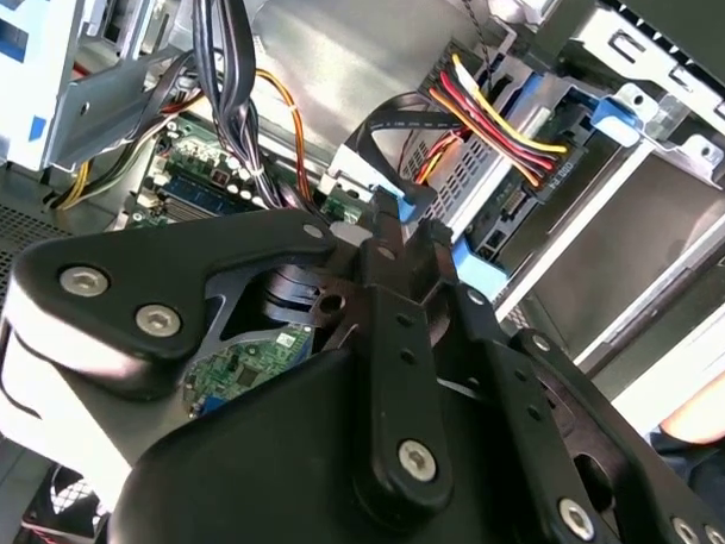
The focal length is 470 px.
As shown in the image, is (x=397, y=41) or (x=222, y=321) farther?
(x=397, y=41)

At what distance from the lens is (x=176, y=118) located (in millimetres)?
297

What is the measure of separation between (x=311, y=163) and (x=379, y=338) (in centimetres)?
26.0

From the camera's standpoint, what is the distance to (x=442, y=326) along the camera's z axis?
11.7 centimetres

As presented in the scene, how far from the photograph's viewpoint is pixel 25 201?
0.304m

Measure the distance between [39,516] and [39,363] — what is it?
0.986 feet

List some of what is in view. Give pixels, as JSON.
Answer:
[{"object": "black flat wire", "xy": [387, 117]}]

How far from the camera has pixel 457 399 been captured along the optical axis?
89mm

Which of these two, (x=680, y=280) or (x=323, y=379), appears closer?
(x=323, y=379)

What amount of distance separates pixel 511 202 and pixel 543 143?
0.025 metres

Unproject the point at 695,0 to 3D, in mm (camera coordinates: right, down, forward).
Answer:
(95, -78, 131)

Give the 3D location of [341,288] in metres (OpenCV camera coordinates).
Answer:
(-0.005, 0.004, 0.110)

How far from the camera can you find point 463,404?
0.089m

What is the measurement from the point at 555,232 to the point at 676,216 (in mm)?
72

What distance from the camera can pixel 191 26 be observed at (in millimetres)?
231

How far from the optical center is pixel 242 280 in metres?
0.093

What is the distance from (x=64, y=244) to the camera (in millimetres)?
74

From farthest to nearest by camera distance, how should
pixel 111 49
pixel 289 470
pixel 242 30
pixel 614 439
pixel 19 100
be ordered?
1. pixel 111 49
2. pixel 242 30
3. pixel 19 100
4. pixel 614 439
5. pixel 289 470
